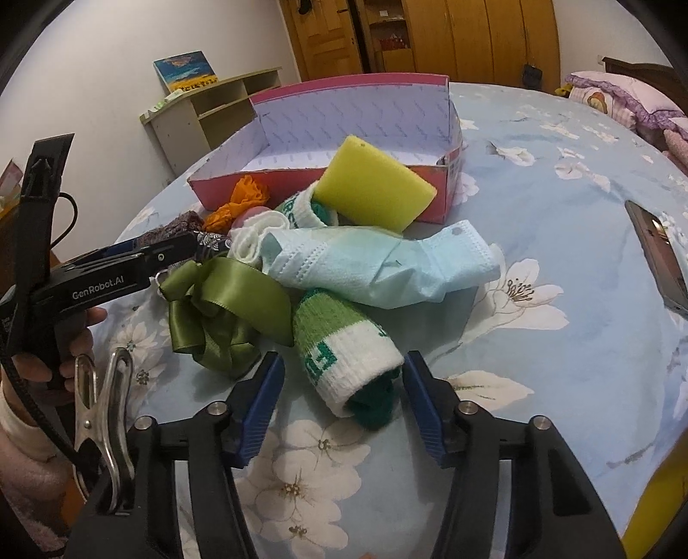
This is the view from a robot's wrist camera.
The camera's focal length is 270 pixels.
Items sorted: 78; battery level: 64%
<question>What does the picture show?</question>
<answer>A gripper's jaws are on either side of a rolled green-and-white knitted item, in front of a pile of soft items and an open pink box on a blue floral cloth.</answer>
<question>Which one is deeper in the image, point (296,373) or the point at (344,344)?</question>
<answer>point (296,373)</answer>
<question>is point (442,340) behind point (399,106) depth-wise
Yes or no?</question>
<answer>no</answer>
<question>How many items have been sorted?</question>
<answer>78 items</answer>
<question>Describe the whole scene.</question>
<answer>A blue cloth with white flowers covers a wide surface in a room with white walls and wooden cabinet doors. On it are an open pink box, a yellow sponge-like block, a light blue face mask, a green ribbon and some knitted items. Black gripper jaws reach in from the bottom, and a hand holds another black device marked GenRobot.AI at the left.</answer>
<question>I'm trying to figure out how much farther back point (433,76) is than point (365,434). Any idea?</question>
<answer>9.3 cm</answer>
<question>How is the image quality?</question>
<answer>The scene is evenly lit and fairly clear, with wide-angle distortion and dark corners.</answer>
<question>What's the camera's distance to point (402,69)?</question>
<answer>203.5 cm</answer>
